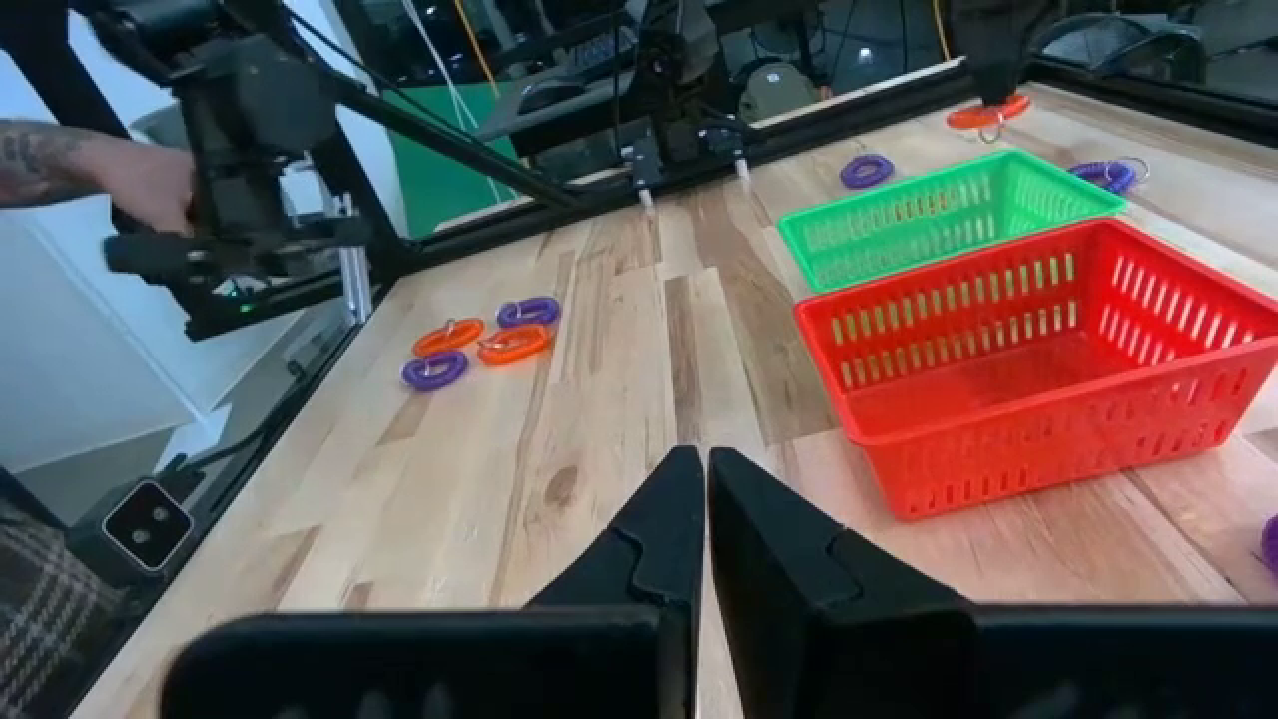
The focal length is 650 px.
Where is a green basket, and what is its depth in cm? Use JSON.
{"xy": [1005, 196], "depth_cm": 39.5}
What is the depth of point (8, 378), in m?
2.19
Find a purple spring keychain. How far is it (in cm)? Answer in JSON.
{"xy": [432, 370], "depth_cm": 51.7}
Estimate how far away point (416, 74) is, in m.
3.27
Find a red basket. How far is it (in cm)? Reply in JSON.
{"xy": [1041, 362], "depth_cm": 31.9}
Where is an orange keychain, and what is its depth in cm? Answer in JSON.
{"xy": [516, 342], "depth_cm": 51.5}
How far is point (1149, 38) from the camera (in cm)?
56.2
